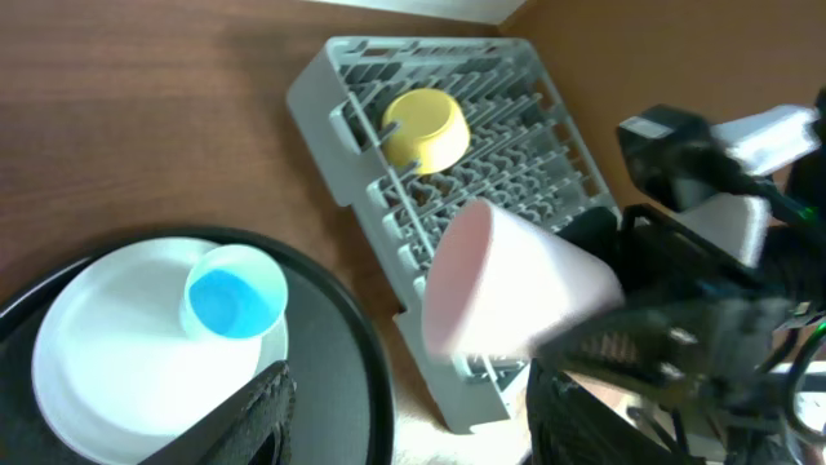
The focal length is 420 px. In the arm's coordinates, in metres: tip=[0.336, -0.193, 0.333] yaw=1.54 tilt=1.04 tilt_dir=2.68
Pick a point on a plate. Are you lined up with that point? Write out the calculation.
Plate: at (130, 380)
Going straight down, the gripper lands at: (171, 415)
Offset right in the picture ≈ -0.036 m
Offset up in the picture ≈ 0.025 m
Picture right, in the arm's axes = (cos(yaw), sin(yaw)) = (cos(1.54), sin(1.54)) = (0.031, 1.000)
Picture up, in the arm's axes = (-sin(yaw), cos(yaw)) = (-1.000, 0.031)
Move = offset right × picture right + offset up × picture up = -0.036 × (0.031, 1.000) + 0.025 × (-1.000, 0.031) = (-0.026, -0.035) m
Target = tip + move = (0.336, -0.193) + (-0.026, -0.035) = (0.310, -0.228) m
Length of the move = √((-0.026)² + (-0.035)²) = 0.044 m
Lined up (within 0.02 m)? 0.044 ≥ 0.02, so no
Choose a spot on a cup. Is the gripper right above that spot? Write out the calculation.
Cup: at (234, 302)
Going straight down, the gripper lands at: (171, 415)
Offset right in the picture ≈ 0.029 m
Offset up in the picture ≈ 0.099 m
Picture right, in the arm's axes = (cos(yaw), sin(yaw)) = (cos(1.54), sin(1.54)) = (0.031, 1.000)
Picture up, in the arm's axes = (-sin(yaw), cos(yaw)) = (-1.000, 0.031)
Move = offset right × picture right + offset up × picture up = 0.029 × (0.031, 1.000) + 0.099 × (-1.000, 0.031) = (-0.098, 0.032) m
Target = tip + move = (0.336, -0.193) + (-0.098, 0.032) = (0.238, -0.161) m
Length of the move = √((-0.098)² + 0.032²) = 0.103 m
Lined up (within 0.02 m)? 0.103 ≥ 0.02, so no
